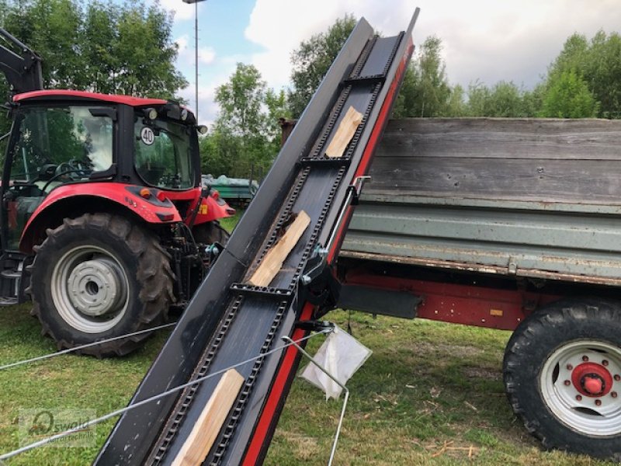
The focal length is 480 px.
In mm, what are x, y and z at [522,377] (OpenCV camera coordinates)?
(1261, 855, 2824)

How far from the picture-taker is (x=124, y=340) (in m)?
3.99

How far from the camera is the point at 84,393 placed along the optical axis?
332cm

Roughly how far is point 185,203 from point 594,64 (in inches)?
1000

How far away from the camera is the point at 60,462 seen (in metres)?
2.48

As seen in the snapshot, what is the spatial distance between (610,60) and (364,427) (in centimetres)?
2642

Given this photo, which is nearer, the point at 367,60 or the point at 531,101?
the point at 367,60

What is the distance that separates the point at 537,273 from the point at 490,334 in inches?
115

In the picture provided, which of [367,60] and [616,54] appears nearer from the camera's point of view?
[367,60]

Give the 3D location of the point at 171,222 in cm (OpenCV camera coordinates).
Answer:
(-123, -9, 420)

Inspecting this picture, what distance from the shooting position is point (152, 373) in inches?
79.4

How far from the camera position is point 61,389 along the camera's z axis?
335 centimetres

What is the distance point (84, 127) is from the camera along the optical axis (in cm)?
433

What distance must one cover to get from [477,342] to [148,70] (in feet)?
44.8

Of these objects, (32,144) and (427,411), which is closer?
(427,411)

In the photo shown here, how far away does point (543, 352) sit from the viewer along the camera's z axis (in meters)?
2.78

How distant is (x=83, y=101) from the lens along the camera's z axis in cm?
429

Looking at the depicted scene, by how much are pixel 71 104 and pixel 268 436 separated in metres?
3.75

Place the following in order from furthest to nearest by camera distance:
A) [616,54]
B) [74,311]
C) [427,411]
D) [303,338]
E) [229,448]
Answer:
1. [616,54]
2. [74,311]
3. [427,411]
4. [303,338]
5. [229,448]

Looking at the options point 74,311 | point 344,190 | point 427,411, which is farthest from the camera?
point 74,311

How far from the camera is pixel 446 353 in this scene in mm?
4668

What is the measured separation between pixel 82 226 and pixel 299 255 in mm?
2539

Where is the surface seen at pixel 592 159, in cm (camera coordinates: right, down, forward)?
(164, -43, 276)
